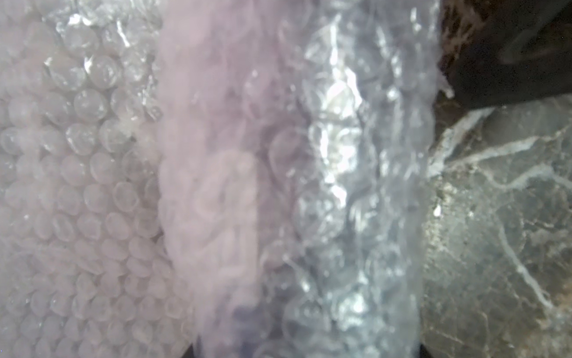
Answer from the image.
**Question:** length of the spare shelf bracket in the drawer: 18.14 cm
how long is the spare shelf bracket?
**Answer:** 18.14 cm

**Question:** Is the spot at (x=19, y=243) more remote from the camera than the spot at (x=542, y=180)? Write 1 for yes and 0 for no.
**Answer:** 1

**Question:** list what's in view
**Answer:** Bubble wrap, a pinkish item wrapped inside it, a grey veined marble-look surface and a dark object at the top right.

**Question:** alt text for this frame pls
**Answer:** Close-up of a bubble-wrapped item over a grey marble-look surface with white veins.

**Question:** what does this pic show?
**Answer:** A blurry close-up of something pale pink wrapped in clear bubble wrap, with more bubble wrap to the left and a grey marble-look surface to the right.

